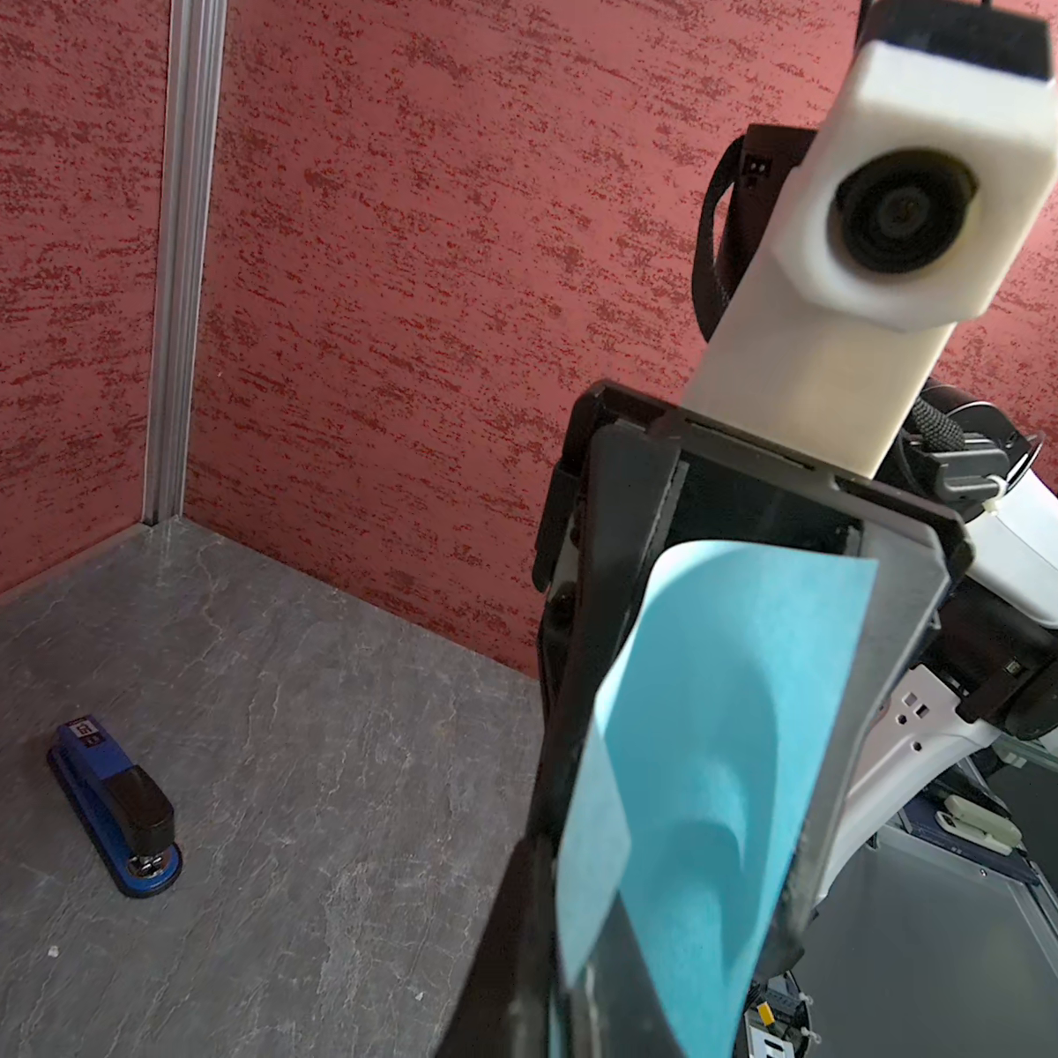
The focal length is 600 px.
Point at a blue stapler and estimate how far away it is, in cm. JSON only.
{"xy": [119, 802], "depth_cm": 43.9}
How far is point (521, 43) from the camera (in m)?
0.58
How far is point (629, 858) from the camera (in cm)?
8.9
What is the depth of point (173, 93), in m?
0.61
